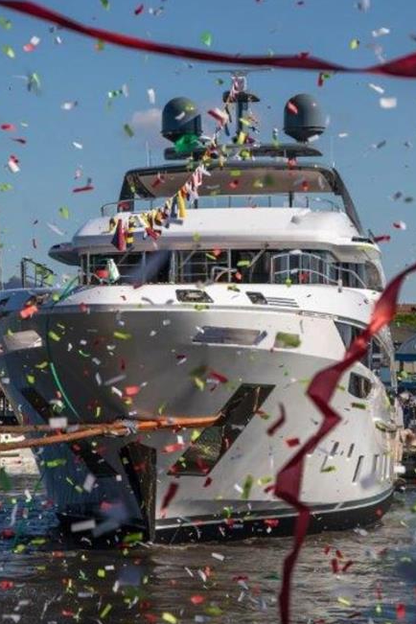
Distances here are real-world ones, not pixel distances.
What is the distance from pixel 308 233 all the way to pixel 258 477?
13.3 feet

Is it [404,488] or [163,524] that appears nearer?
[163,524]

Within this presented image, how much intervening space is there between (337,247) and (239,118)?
26.4 feet

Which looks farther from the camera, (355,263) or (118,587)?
(355,263)

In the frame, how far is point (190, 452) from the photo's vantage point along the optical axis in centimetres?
1772

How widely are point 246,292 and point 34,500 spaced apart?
45.4ft

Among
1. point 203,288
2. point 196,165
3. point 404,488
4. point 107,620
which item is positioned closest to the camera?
point 107,620

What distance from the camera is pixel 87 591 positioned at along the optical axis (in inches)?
627

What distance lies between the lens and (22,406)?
20695 mm

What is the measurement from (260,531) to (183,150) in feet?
23.5

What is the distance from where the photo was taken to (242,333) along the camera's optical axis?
17.1 m

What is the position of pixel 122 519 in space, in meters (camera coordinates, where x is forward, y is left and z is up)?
(18.76, 1.31, -3.16)

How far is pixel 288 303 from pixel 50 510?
9.38 meters

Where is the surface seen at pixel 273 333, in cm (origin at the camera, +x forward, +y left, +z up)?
(1732, -93, -30)

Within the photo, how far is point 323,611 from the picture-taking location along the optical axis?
48.2ft

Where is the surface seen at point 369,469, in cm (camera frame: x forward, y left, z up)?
(2180, -288, -279)

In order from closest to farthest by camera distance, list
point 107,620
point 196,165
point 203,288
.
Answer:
point 107,620, point 203,288, point 196,165

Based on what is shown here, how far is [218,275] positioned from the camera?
19.3m

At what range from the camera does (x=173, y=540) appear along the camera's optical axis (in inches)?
713

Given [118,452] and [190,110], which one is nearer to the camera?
[118,452]

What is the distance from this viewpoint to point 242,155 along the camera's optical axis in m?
24.7

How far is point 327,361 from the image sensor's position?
58.6ft

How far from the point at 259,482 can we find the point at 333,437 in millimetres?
1738
